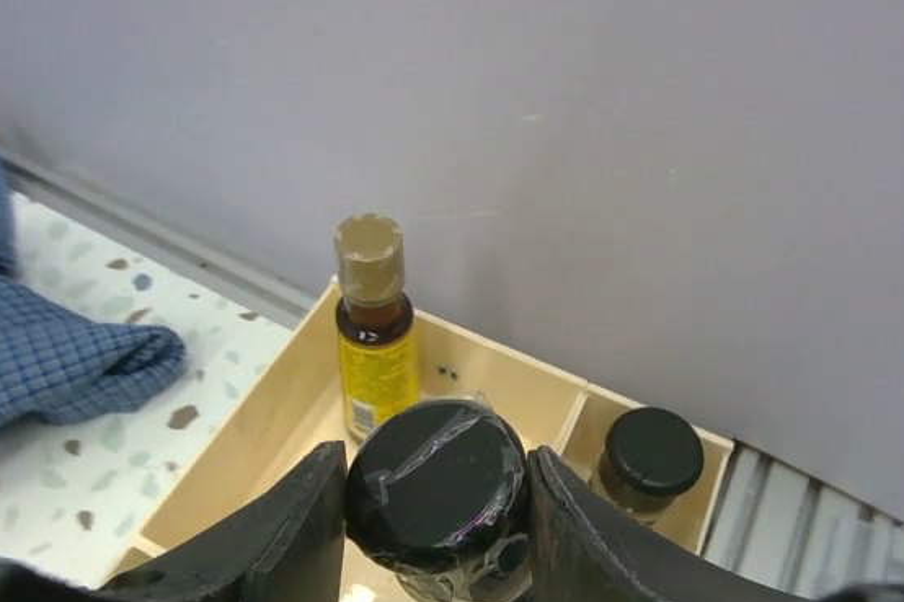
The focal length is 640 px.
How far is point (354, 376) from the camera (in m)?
0.311
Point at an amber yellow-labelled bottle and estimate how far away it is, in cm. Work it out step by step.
Pixel: (374, 309)
Endpoints: (338, 329), (411, 322)
Size in pixels = sqrt((411 - 338)^2 + (329 - 322)^2) = 73 px
True size ≈ 3.3 cm
Depth = focal length * true size / size in pixels = 640 * 3.3 / 73 = 28.9 cm
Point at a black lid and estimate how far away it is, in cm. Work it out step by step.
Pixel: (653, 447)
Endpoints: (610, 429), (700, 474)
Size in pixels = sqrt((700 - 610)^2 + (474 - 429)^2) = 101 px
True size ≈ 4.0 cm
Depth = focal length * true size / size in pixels = 640 * 4.0 / 101 = 25.3 cm
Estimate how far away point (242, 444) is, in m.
0.327
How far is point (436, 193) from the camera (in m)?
0.349
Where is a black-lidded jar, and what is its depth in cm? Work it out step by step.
Pixel: (436, 504)
Endpoints: (362, 549), (525, 537)
Size in pixels = sqrt((525 - 362)^2 + (549 - 537)^2) = 163 px
True size ≈ 3.5 cm
Depth = focal length * true size / size in pixels = 640 * 3.5 / 163 = 13.7 cm
